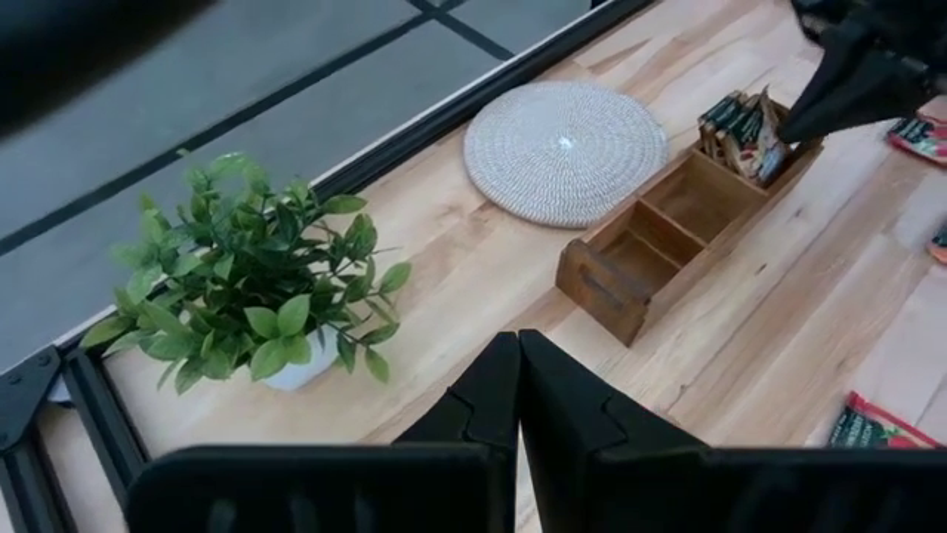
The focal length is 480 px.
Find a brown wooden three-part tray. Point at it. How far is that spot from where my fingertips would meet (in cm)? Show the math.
Where the fingertips would meet: at (520, 355), depth ≈ 11.0 cm
Brown wooden three-part tray: at (645, 253), depth ≈ 40.2 cm
Ahead = object depth − fingertip depth = 40.2 − 11.0 = 29.2 cm
Right of the fingertips ≈ 13.2 cm
Down from the fingertips ≈ -3.4 cm
Total distance = √(ahead² + right² + down²) = √(29.2² + 13.2² + (-3.4)²) = 32.2 cm
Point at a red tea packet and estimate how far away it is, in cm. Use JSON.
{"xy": [869, 428], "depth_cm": 32.5}
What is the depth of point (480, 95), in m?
0.509
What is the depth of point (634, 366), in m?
0.359
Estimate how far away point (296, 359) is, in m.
0.257
